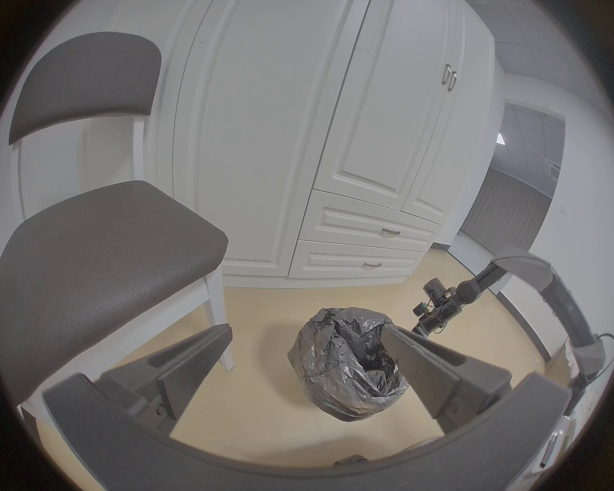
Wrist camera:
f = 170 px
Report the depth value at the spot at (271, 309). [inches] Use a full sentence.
From where the picture was taken, the spot at (271, 309) is about 24.0 inches away.
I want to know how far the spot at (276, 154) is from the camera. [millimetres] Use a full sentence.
The spot at (276, 154) lies at roughly 402 millimetres from the camera.
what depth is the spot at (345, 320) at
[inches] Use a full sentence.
The spot at (345, 320) lies at roughly 14.0 inches from the camera.
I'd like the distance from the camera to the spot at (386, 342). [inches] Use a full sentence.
In camera coordinates, the spot at (386, 342) has a depth of 3.2 inches.
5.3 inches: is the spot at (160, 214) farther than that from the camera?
yes
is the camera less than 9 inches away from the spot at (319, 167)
no
